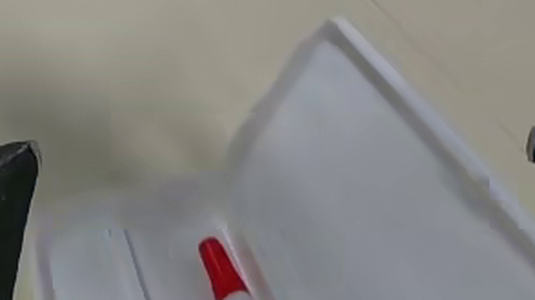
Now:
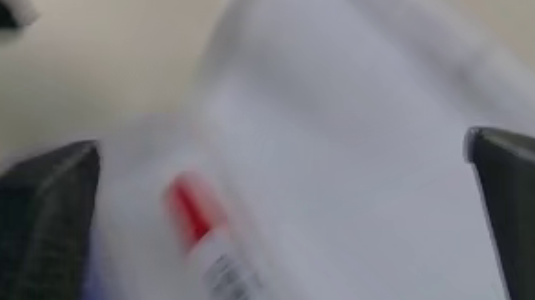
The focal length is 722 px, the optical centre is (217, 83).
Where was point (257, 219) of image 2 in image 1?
[275, 286]
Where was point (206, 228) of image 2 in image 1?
[229, 290]
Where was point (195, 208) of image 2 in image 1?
[221, 270]
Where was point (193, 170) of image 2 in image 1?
[220, 236]
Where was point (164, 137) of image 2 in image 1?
[196, 203]
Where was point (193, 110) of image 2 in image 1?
[222, 180]
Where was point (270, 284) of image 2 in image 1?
out of view
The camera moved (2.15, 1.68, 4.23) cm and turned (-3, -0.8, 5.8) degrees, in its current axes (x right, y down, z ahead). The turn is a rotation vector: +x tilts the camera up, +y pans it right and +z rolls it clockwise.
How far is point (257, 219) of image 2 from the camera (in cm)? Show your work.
Match in image 1: (275, 286)
Lens distortion: small
Corrected for the turn = (275, 286) rotated by (3, 0.8, -5.8) degrees = (302, 239)
Parallax in x = 302 - 257 = 45 px
Pixels from centre = 302 - 217 = 85 px
Depth = (focal length · move right - pixels from centre · move ahead) / parallax = (722 · 2.15 - 85 · 4.23) / 45 = (1552.3 - 359.55) / 45 = 1192.75 / 45 = 26.5 cm
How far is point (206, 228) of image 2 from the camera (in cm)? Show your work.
Match in image 1: (229, 290)
Lens distortion: small
Corrected for the turn = (229, 290) rotated by (3, 0.8, -5.8) degrees = (258, 247)
Parallax in x = 258 - 206 = 52 px
Pixels from centre = 258 - 217 = 41 px
Depth = (focal length · move right - pixels from centre · move ahead) / parallax = (722 · 2.15 - 41 · 4.23) / 52 = (1552.3 - 173.43) / 52 = 1378.87 / 52 = 26.5 cm
